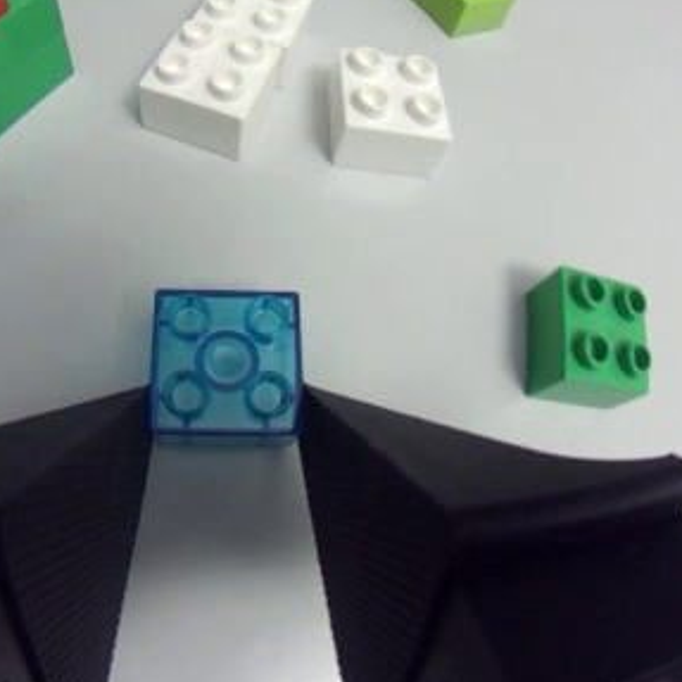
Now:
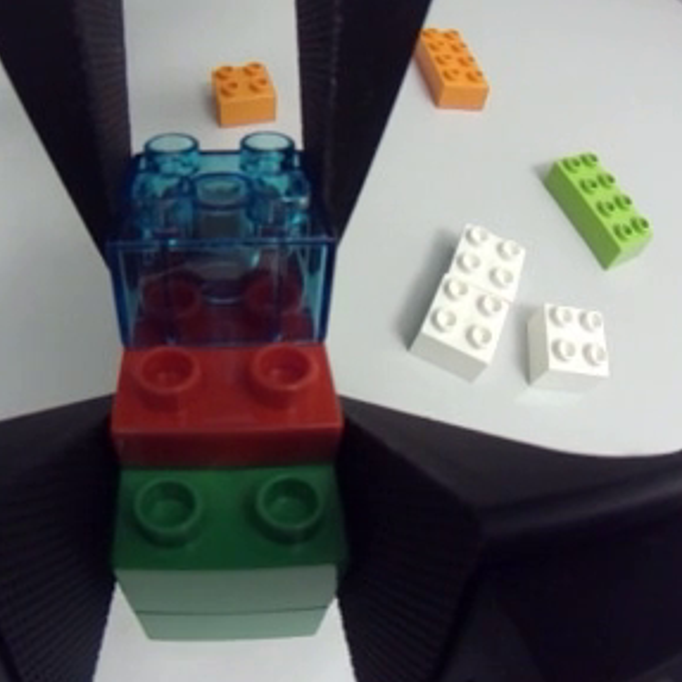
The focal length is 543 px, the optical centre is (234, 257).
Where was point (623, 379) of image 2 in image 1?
[487, 162]
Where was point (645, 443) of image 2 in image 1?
[532, 249]
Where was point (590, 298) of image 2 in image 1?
[428, 65]
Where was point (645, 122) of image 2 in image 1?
out of view
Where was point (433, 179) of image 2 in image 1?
out of view
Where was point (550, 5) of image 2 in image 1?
out of view
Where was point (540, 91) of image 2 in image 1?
out of view
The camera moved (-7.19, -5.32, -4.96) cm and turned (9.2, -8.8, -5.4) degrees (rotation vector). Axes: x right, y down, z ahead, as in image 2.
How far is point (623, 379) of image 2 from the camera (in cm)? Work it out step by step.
In image 1: (487, 162)
Lens distortion: too large to triangulate
Estimated depth ≈ 19.8 cm
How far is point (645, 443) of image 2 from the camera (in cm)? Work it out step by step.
In image 1: (532, 249)
Lens distortion: too large to triangulate
Estimated depth ≈ 17.9 cm
